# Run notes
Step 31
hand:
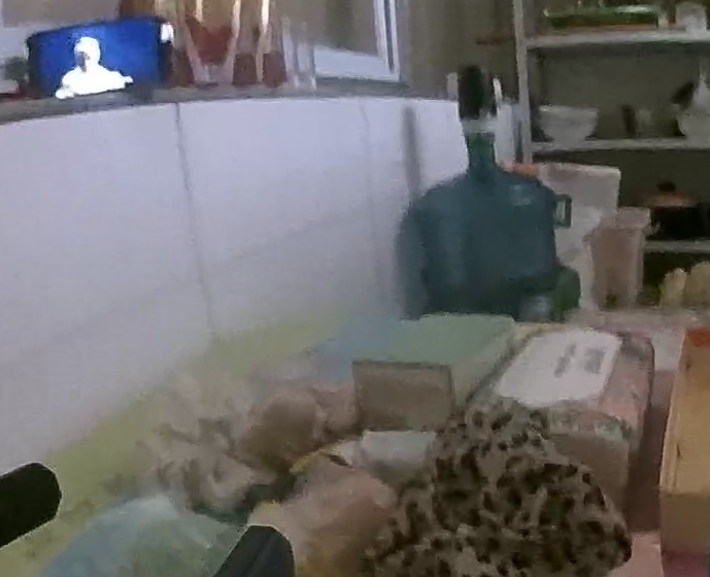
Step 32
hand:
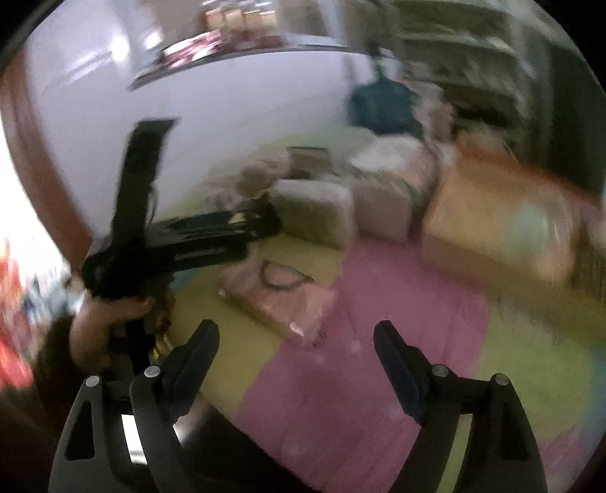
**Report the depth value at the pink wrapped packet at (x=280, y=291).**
Around 6.6 in.

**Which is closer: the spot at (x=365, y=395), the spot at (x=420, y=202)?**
It looks like the spot at (x=365, y=395) is nearer.

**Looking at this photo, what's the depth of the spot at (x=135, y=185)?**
It's about 4.6 in away.

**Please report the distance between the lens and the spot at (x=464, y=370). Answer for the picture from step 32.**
Maybe 4.0 in.

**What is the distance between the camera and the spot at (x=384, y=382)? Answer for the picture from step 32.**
That's 4.5 in.

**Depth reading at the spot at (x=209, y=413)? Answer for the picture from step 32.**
I'd estimate 4.8 in.

